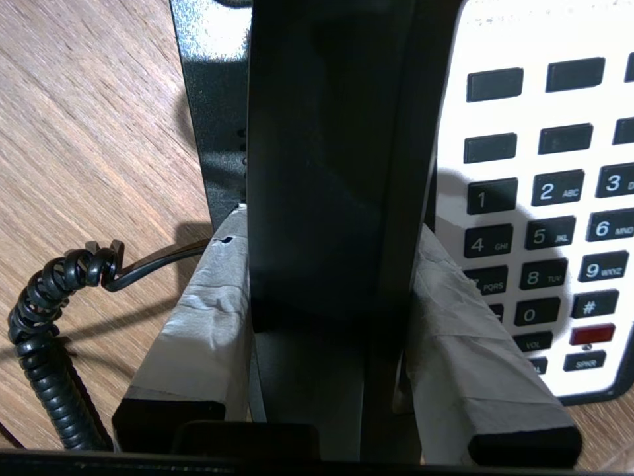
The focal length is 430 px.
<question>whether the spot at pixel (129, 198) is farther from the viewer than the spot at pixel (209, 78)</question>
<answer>yes</answer>
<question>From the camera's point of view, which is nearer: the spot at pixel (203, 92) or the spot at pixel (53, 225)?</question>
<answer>spot at pixel (203, 92)</answer>
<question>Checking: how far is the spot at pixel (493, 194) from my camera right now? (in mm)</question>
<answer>141</answer>
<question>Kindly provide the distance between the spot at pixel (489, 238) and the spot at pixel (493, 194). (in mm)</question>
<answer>15</answer>
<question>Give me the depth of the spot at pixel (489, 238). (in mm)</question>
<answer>148</answer>
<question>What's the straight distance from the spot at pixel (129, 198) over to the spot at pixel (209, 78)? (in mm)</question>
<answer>64</answer>
